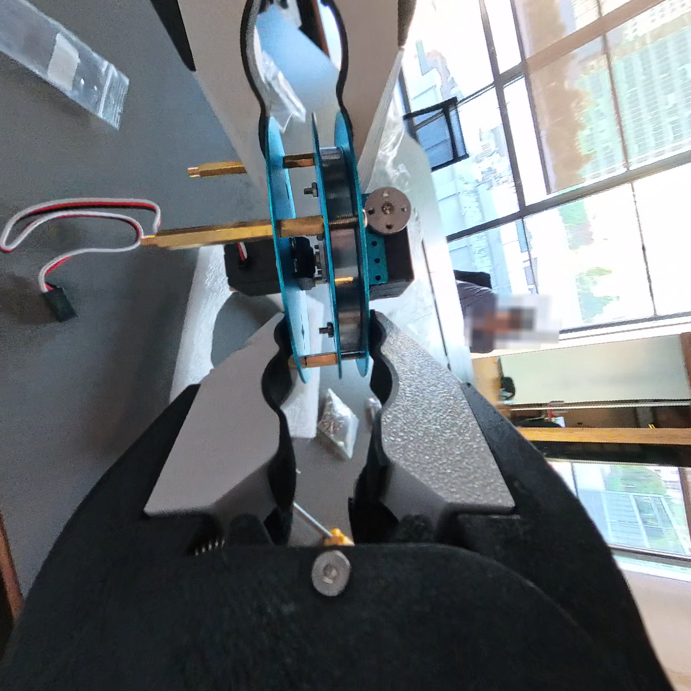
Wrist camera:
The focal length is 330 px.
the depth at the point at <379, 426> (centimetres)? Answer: About 8.0 cm
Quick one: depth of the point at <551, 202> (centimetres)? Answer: About 305.3 cm
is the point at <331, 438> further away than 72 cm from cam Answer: No
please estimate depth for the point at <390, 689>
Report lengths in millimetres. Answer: About 40 mm
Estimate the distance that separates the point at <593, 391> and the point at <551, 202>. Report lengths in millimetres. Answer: About 1763 mm
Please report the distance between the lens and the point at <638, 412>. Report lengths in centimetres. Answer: About 288.5 cm
